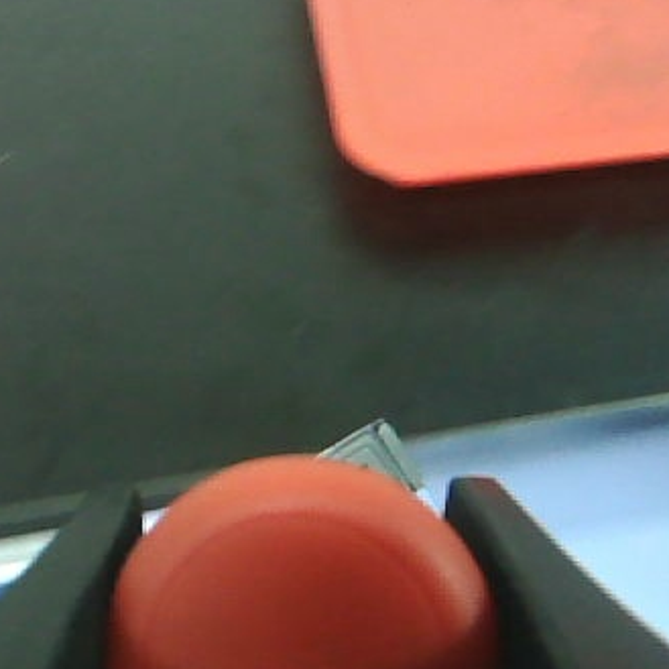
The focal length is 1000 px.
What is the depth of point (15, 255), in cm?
47.6
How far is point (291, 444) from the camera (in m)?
0.411
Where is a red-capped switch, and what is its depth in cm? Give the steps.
Pixel: (301, 659)
Opposite edges: (110, 627), (495, 627)
Size in the image = 495 − 110 = 385 px
Physical size ≈ 3.7 cm
Depth = focal length × physical size / size in the image = 1000 × 3.7 / 385 = 9.6 cm
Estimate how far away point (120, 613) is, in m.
0.099
